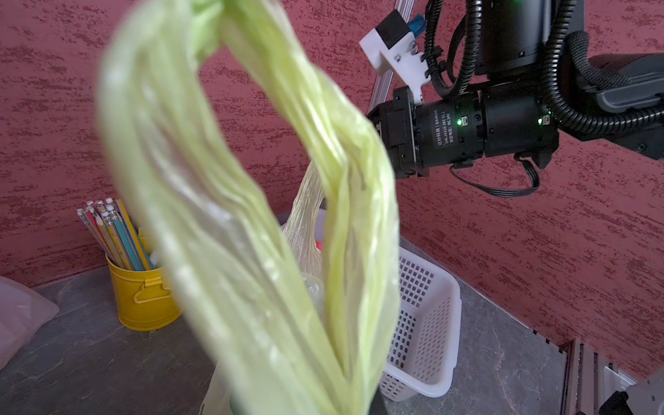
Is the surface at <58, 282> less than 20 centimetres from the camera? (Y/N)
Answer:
N
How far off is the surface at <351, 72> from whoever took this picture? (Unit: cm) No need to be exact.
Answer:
74 centimetres
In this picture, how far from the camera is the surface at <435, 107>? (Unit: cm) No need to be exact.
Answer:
24 centimetres
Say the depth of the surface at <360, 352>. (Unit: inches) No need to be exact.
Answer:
3 inches
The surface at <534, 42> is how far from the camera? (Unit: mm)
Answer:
189 millimetres
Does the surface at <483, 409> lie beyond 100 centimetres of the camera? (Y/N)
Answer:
N
